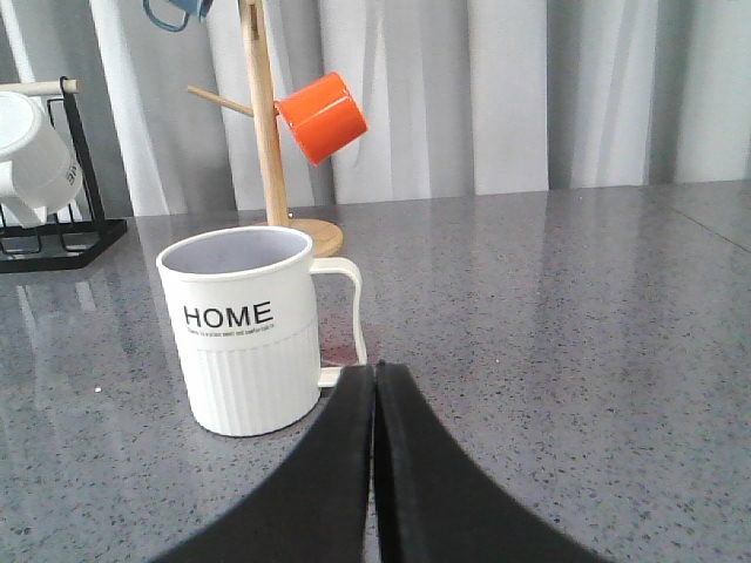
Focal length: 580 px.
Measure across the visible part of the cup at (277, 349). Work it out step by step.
Physical span ≈ 12.1 cm
Edge pixels: (248, 226), (294, 420)
Span in the image = √((294 − 248)² + (420 − 226)²) = 199 px
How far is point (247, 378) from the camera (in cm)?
30.5
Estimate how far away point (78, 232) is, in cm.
68.4
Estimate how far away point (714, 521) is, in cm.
24.8
